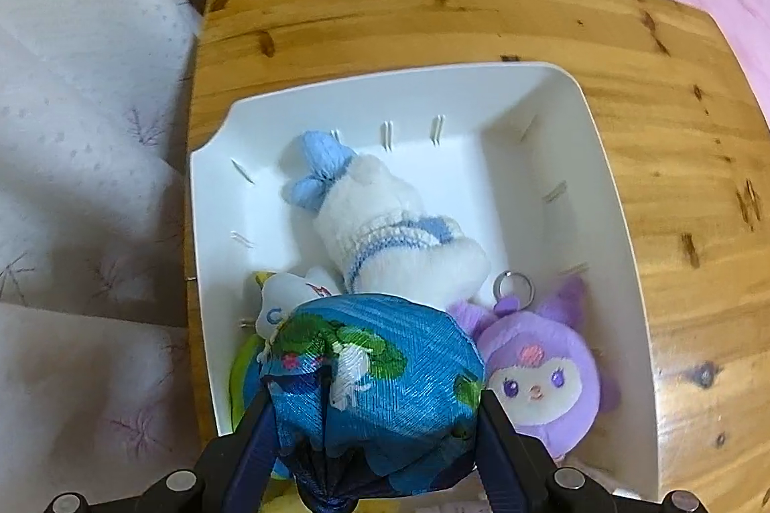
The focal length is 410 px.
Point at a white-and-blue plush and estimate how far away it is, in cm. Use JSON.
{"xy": [387, 247], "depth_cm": 22.4}
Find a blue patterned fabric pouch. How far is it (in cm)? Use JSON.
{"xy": [375, 383], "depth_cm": 9.7}
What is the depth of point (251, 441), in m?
0.085
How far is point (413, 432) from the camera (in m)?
0.097
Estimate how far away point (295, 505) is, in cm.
19.2
